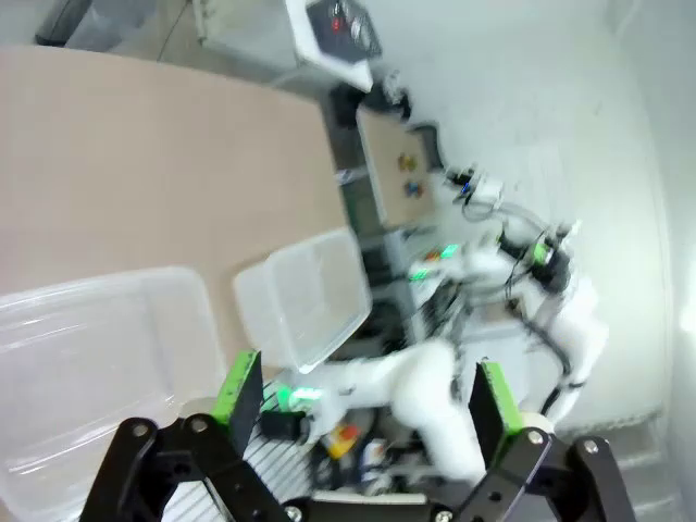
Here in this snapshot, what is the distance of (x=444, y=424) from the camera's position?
33.30 inches

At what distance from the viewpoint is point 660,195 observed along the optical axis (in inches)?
104.80

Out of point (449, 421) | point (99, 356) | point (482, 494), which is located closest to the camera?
point (482, 494)

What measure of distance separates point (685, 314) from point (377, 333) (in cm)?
271.1

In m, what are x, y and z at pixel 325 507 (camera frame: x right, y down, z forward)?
(-0.005, 0.053, 0.076)

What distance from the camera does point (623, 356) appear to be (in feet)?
10.12

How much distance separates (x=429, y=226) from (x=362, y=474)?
1674mm

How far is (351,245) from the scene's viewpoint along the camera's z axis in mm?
1097

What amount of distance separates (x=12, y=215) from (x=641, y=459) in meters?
4.50

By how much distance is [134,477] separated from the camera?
0.07 meters

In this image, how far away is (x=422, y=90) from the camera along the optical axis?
3.42 meters

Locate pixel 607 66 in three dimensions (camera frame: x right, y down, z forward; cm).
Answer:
(232.1, -178.7, 265.2)

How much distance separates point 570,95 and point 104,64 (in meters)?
3.57

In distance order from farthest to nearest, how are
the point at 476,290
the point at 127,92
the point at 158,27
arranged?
1. the point at 476,290
2. the point at 158,27
3. the point at 127,92

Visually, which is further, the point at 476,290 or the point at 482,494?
the point at 476,290

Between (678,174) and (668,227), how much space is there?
0.55m

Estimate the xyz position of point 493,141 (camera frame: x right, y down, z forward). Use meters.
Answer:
(1.311, -1.126, 3.276)

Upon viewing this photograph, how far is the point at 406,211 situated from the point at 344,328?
4.265 feet

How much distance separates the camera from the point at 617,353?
10.209ft

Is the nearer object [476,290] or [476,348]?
[476,348]

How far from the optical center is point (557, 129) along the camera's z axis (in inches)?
118.25

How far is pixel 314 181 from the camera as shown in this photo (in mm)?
969

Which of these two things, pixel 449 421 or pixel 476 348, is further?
pixel 476 348
